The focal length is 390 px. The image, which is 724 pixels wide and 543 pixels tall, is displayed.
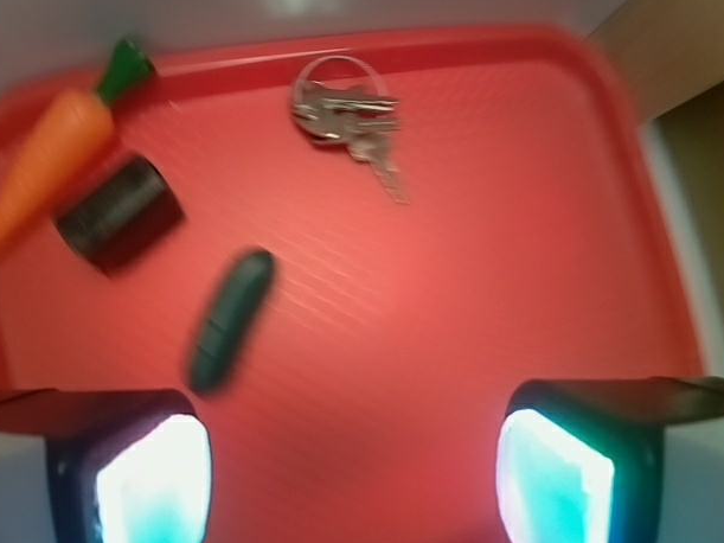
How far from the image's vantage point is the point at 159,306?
0.21 metres

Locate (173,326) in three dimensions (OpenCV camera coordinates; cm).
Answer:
(-10.3, 3.0, 20.7)

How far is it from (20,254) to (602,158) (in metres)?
0.38

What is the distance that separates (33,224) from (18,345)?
0.218ft

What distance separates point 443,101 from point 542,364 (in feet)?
0.60

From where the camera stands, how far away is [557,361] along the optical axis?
0.25m

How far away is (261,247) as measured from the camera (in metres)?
0.22

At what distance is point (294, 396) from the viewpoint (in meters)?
0.21

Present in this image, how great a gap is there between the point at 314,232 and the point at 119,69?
14.0 cm

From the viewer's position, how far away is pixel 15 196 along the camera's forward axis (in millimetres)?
191

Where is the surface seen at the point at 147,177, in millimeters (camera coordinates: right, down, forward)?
(-104, -46, 183)

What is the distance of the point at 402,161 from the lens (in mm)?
246

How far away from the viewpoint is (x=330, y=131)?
0.23 meters

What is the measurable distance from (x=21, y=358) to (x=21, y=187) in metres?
0.09

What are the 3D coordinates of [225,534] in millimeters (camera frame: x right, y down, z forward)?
(-72, 139, 195)

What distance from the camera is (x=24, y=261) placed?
0.635 ft

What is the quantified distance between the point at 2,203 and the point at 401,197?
0.745ft

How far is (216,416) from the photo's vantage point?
0.20 meters
